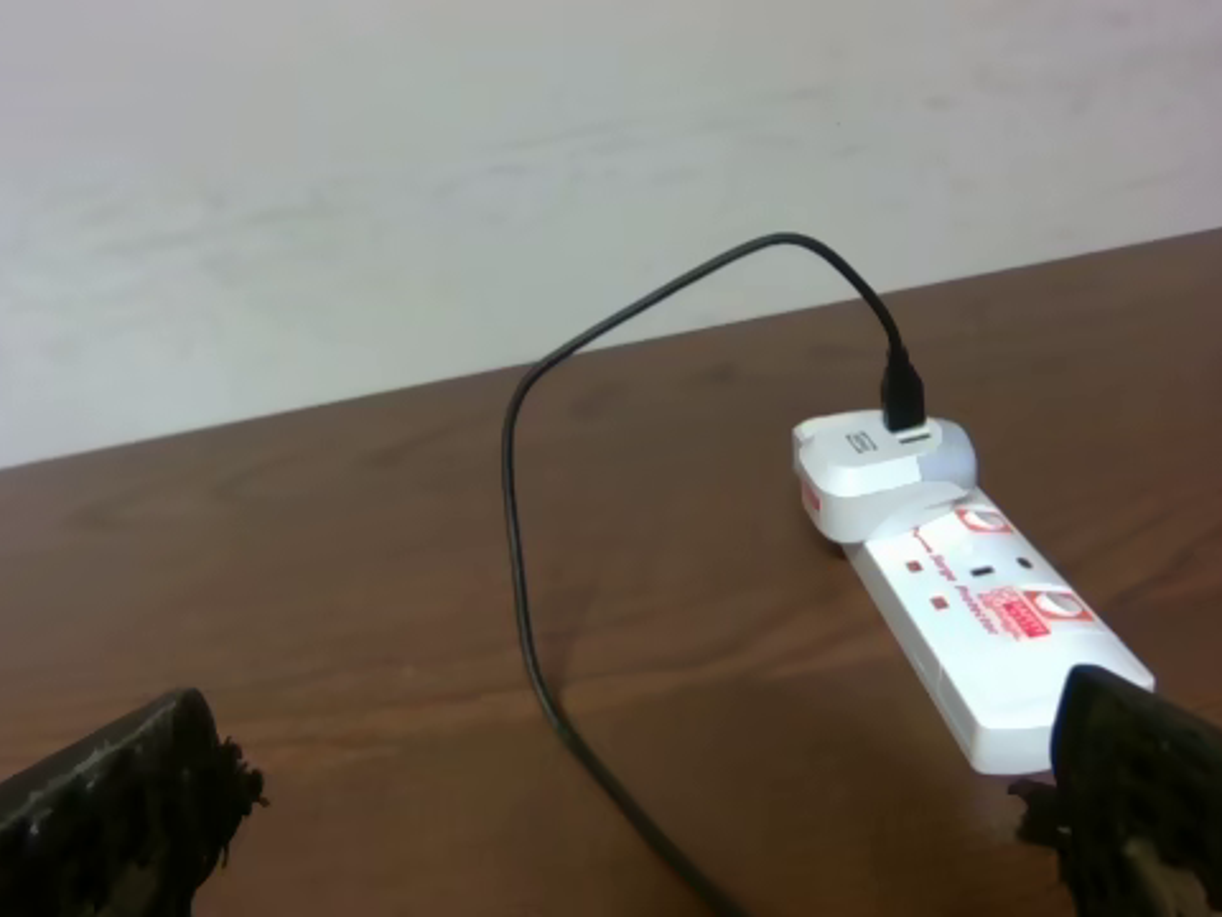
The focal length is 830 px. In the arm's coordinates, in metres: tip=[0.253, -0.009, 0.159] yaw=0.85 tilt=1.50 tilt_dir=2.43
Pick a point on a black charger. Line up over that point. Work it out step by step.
Black charger: at (902, 393)
Where the gripper would land: below the picture
Offset right in the picture ≈ 0.105 m
Offset up in the picture ≈ 0.250 m
Picture right, in the arm's axes = (cos(yaw), sin(yaw)) = (cos(0.85), sin(0.85)) = (0.660, 0.751)
Picture up, in the arm's axes = (-sin(yaw), cos(yaw)) = (-0.751, 0.660)
Move = offset right × picture right + offset up × picture up = 0.105 × (0.660, 0.751) + 0.250 × (-0.751, 0.660) = (-0.118, 0.244) m
New position = tip + move = (0.253, -0.009) + (-0.118, 0.244) = (0.135, 0.235) m
Distance to move = √((-0.118)² + 0.244²) = 0.271 m
Already lined up (within 0.02 m)? 0.271 ≥ 0.02, so no
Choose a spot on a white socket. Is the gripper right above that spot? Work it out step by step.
White socket: at (968, 615)
Where the gripper would land: below the picture
Offset right in the picture ≈ 0.105 m
Offset up in the picture ≈ 0.172 m
Picture right, in the arm's axes = (cos(yaw), sin(yaw)) = (cos(0.85), sin(0.85)) = (0.660, 0.751)
Picture up, in the arm's axes = (-sin(yaw), cos(yaw)) = (-0.751, 0.660)
Move = offset right × picture right + offset up × picture up = 0.105 × (0.660, 0.751) + 0.172 × (-0.751, 0.660) = (-0.060, 0.192) m
New position = tip + move = (0.253, -0.009) + (-0.060, 0.192) = (0.193, 0.183) m
Distance to move = √((-0.060)² + 0.192²) = 0.201 m
Lined up (within 0.02 m)? 0.201 ≥ 0.02, so no
